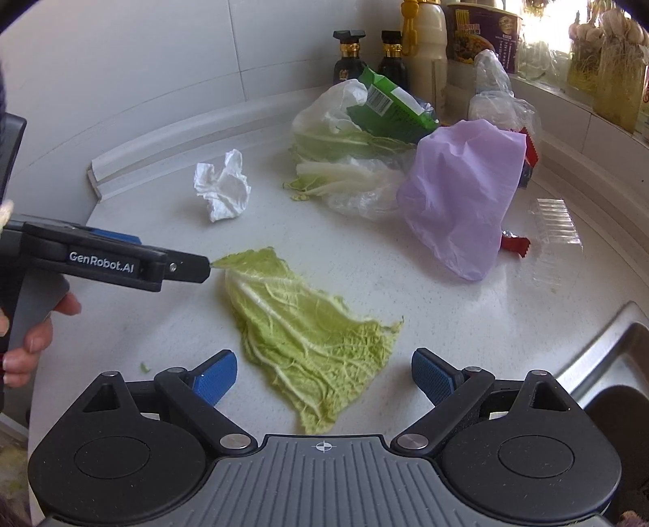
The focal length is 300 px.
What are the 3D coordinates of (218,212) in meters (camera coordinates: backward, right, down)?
(-0.233, -0.089, -0.056)

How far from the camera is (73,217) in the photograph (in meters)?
0.34

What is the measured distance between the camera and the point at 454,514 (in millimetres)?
35

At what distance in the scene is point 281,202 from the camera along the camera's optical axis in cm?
25.4

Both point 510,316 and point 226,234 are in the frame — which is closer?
point 510,316

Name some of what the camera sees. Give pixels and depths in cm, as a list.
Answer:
- green packet (385, 108): 24.0 cm
- flat pale-green cabbage leaf (308, 337): 16.2 cm
- white bench (467, 324): 15.8 cm
- red wrapper (515, 245): 18.7 cm
- lilac plastic bag (460, 191): 17.4 cm

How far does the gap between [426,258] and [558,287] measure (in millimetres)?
102

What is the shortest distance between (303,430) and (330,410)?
0.053ft

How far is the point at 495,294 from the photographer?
6.67 inches

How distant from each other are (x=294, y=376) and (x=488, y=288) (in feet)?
0.42

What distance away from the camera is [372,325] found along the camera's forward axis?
0.525 feet

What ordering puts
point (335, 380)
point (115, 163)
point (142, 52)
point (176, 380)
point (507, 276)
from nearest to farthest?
point (176, 380) < point (335, 380) < point (507, 276) < point (142, 52) < point (115, 163)

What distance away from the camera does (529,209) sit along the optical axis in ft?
0.75

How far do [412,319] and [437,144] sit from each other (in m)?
0.12

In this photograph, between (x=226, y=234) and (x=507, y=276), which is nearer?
(x=507, y=276)

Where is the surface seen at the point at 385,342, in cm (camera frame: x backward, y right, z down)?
(-15.5, 3.1, 3.2)

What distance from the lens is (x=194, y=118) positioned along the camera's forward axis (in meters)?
0.31

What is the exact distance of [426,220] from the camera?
189mm
